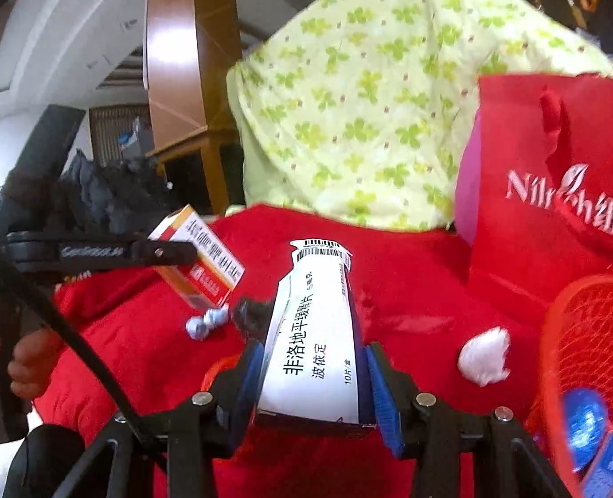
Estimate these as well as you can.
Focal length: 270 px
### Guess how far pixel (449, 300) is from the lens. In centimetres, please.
About 36.1 cm.

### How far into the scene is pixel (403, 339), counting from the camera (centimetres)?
Looks like 31.2 cm.

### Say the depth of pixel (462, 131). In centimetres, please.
Maybe 66.0 cm.

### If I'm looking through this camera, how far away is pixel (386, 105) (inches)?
Looks like 35.1 in.

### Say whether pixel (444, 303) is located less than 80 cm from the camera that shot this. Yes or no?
Yes.

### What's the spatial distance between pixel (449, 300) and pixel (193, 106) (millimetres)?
Best guess: 1180 mm.

